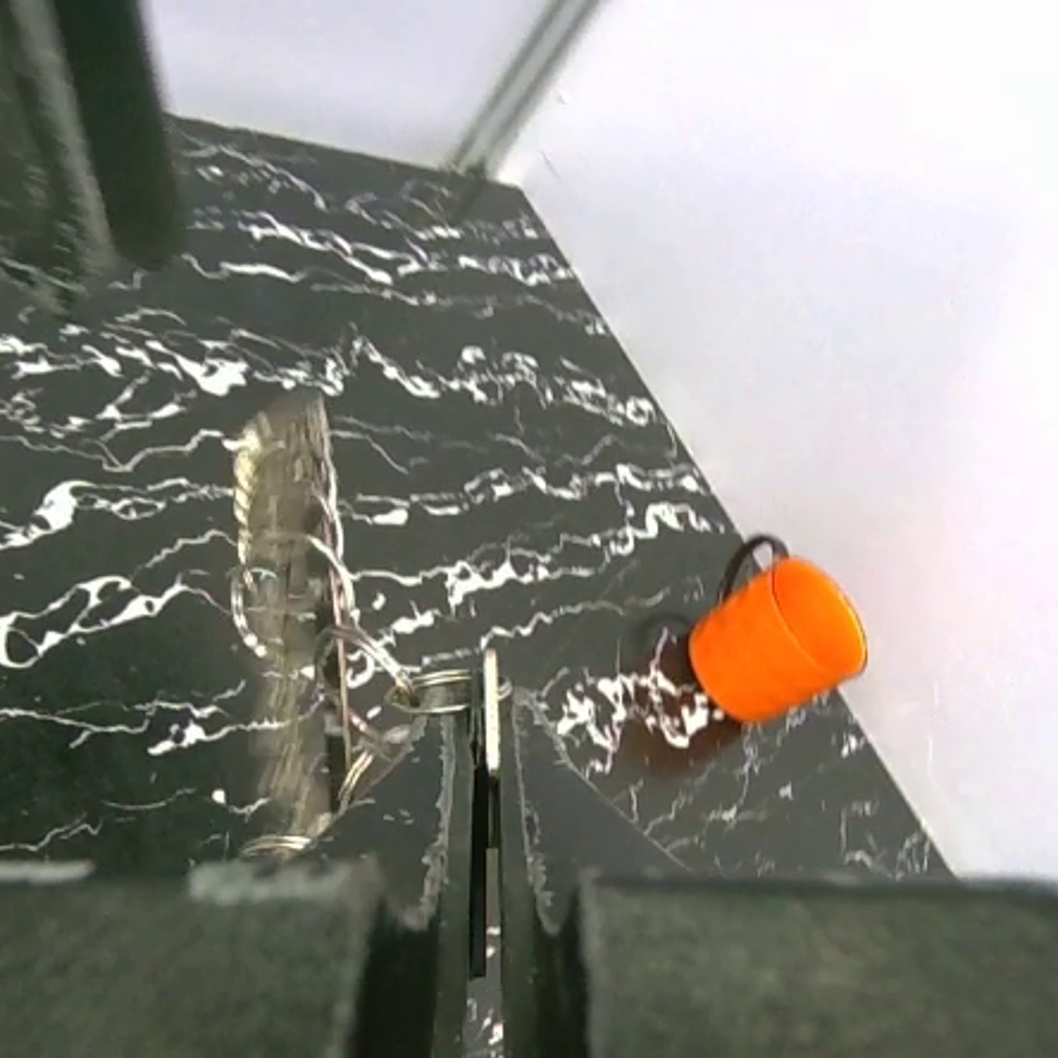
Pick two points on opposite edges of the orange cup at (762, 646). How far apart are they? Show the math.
Physical size: about 11.3 cm
Opposite edges: (712, 697), (830, 579)
Apparent size = sqrt((830 - 712)^2 + (697 - 579)^2) = 167 px
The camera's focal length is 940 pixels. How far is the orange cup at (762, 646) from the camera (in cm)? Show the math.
Depth = focal length * physical size / apparent size = 940 * 11.3 / 167 = 63.6 cm
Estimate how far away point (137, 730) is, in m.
0.401
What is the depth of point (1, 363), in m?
0.462
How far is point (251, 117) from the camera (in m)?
0.718
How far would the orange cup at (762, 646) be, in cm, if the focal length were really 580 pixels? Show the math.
Depth = focal length * physical size / apparent size = 580 * 11.3 / 167 = 39.2 cm
